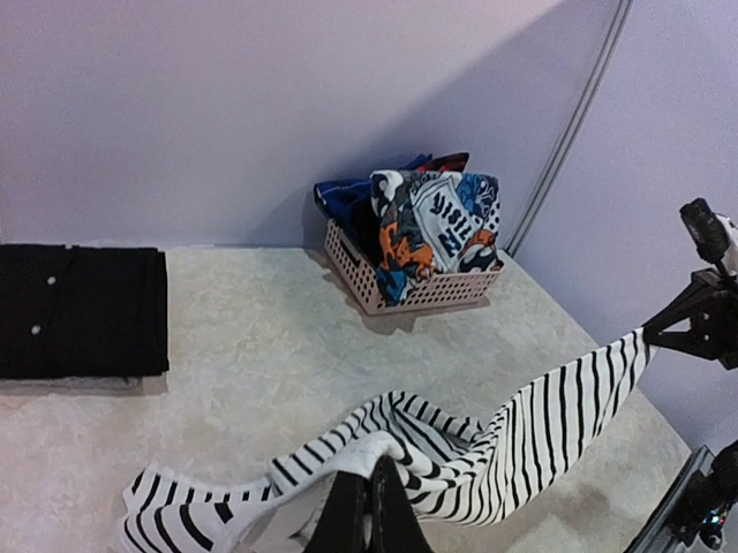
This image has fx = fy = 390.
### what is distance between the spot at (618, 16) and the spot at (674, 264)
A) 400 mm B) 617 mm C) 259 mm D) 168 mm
B) 617 mm

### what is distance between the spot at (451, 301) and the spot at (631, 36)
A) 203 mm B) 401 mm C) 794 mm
C) 794 mm

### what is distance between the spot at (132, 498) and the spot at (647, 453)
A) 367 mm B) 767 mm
B) 767 mm

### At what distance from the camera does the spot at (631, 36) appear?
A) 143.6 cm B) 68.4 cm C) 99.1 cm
B) 68.4 cm

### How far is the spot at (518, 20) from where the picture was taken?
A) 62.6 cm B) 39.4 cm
A) 62.6 cm

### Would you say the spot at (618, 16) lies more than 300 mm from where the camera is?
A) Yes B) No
A) Yes

